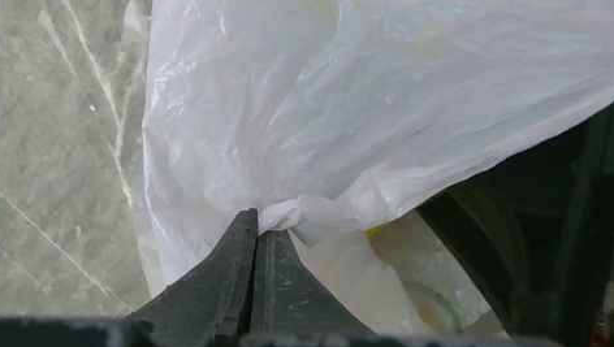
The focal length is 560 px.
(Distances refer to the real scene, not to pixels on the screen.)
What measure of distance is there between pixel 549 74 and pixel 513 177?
0.111 ft

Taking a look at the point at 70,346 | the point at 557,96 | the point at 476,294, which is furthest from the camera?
the point at 476,294

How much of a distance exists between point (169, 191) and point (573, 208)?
123 millimetres

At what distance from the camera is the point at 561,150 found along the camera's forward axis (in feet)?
0.59

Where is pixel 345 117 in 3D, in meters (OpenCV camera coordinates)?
(0.012, -0.018, 0.176)

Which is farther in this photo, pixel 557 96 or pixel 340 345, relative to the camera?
pixel 557 96

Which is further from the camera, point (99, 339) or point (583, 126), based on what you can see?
point (583, 126)

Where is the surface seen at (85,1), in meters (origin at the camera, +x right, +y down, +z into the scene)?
(-0.106, -0.082, 0.260)

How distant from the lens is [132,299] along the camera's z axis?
0.935 ft

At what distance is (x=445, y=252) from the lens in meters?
0.28

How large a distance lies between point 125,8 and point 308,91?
0.13 metres

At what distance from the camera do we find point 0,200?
279 mm

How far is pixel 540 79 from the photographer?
176mm

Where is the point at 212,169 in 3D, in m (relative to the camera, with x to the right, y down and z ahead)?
(-0.030, -0.001, 0.179)

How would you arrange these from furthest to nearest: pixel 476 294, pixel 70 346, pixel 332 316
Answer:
pixel 476 294 > pixel 332 316 > pixel 70 346

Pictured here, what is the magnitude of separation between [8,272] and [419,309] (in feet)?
0.69

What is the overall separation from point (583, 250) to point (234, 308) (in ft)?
0.39

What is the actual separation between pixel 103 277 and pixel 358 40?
0.600 ft

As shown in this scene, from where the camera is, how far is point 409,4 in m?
0.19

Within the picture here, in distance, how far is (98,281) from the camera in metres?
0.28

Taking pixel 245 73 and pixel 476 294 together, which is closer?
pixel 245 73

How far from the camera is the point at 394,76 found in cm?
18.1

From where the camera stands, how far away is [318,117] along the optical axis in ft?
0.58
